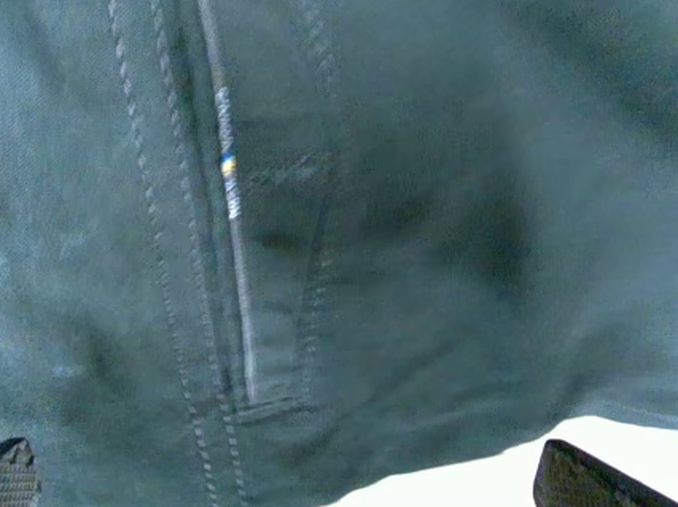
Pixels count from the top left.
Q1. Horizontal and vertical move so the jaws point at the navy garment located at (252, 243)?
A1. 0.9 centimeters left; 2.5 centimeters up.

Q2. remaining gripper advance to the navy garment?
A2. 4.7 centimeters.

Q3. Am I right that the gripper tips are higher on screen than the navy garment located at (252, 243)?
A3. No.

